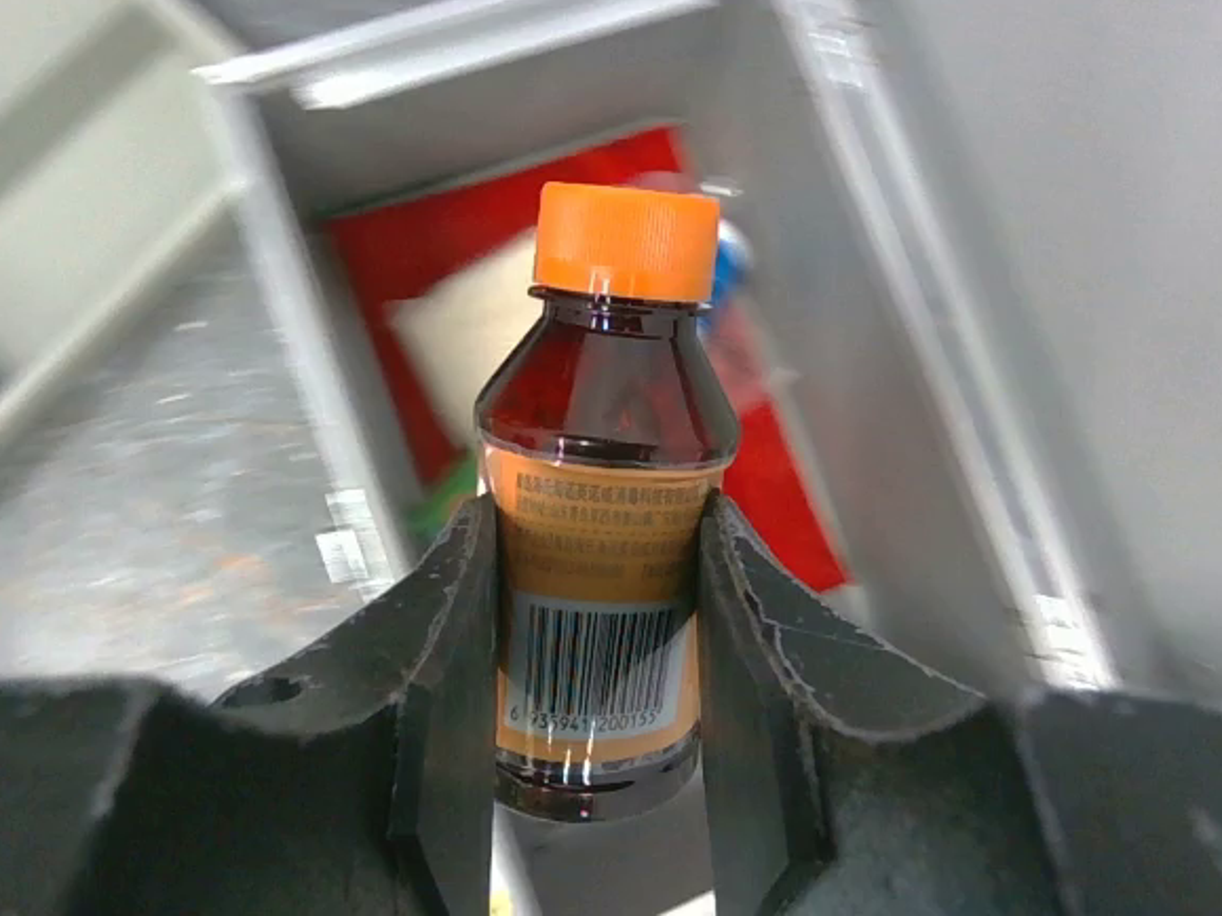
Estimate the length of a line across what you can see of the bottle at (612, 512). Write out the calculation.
Actual size ≈ 9.6 cm
Edge pixels: (594, 186), (629, 814)
Size in the image = sqrt((629 - 594)^2 + (814 - 186)^2) = 629 px
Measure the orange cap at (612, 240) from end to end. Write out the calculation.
Actual size ≈ 2.7 cm
Edge pixels: (536, 233), (717, 251)
Size in the image = sqrt((717 - 536)^2 + (251 - 233)^2) = 182 px
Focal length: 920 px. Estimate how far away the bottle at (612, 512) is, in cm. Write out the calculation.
Distance = focal length * actual size / size in the image = 920 * 9.6 / 629 = 14.0 cm
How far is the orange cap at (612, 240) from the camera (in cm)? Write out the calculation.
Distance = focal length * actual size / size in the image = 920 * 2.7 / 182 = 13.6 cm
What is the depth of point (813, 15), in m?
0.25
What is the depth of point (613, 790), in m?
0.14
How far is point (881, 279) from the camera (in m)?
0.26
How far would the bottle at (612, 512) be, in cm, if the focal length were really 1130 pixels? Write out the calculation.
Distance = focal length * actual size / size in the image = 1130 * 9.6 / 629 = 17.2 cm
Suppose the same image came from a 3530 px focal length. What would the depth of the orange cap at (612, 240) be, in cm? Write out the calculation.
Distance = focal length * actual size / size in the image = 3530 * 2.7 / 182 = 52.4 cm
